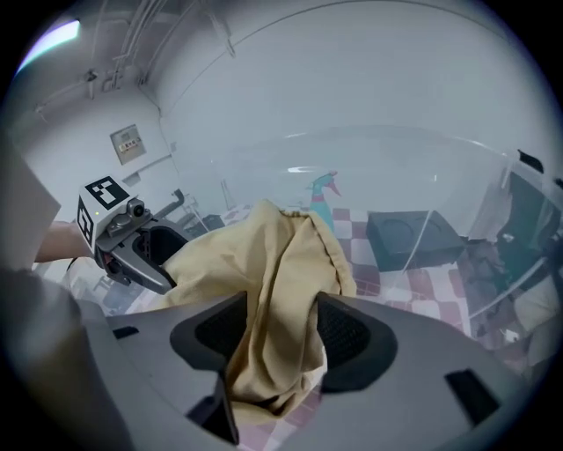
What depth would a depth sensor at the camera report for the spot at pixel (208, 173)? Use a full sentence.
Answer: The camera sees the spot at pixel (208, 173) at a depth of 1.74 metres.
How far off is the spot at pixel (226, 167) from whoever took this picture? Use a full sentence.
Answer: The spot at pixel (226, 167) is at a depth of 1.57 metres.
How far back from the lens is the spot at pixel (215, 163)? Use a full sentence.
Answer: The camera is separated from the spot at pixel (215, 163) by 1.59 metres.
